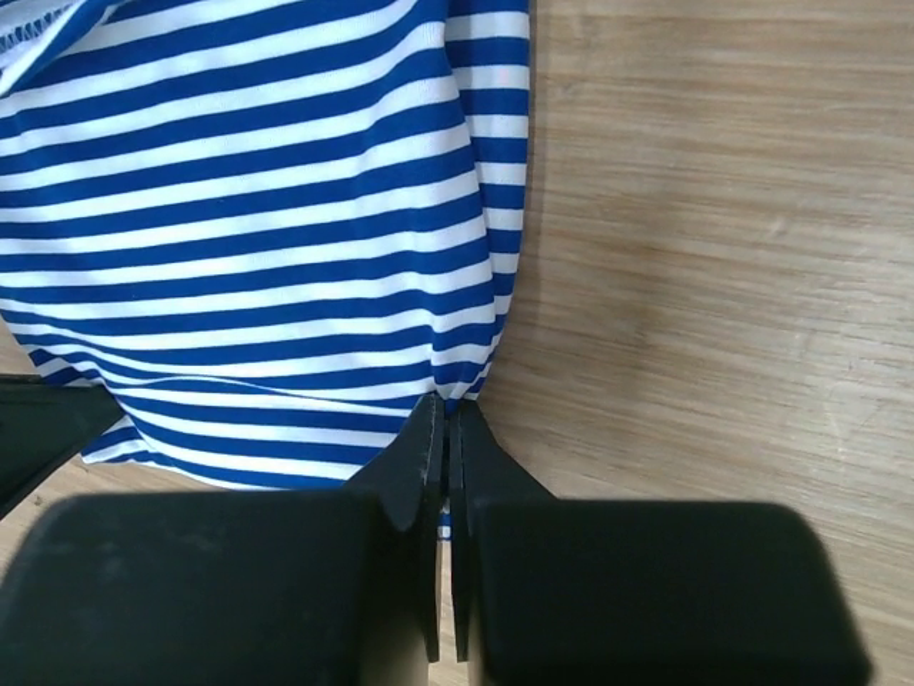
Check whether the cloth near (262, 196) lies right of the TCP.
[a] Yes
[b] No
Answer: b
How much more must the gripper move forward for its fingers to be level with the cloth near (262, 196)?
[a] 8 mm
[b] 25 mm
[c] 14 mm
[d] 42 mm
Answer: d
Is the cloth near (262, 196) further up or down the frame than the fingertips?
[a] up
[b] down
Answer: a
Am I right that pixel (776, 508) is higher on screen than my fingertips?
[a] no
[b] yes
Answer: a
